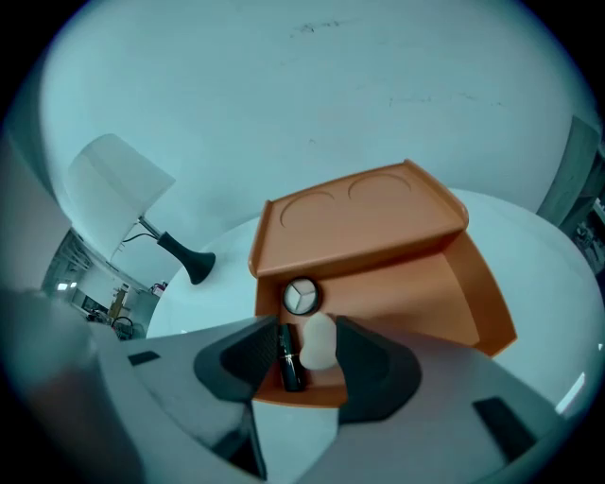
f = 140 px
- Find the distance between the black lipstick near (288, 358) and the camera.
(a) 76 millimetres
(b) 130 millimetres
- (b)
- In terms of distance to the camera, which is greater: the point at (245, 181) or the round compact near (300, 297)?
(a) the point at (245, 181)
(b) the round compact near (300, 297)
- (a)
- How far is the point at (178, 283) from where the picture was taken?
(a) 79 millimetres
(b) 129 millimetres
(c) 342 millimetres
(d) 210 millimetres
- (c)
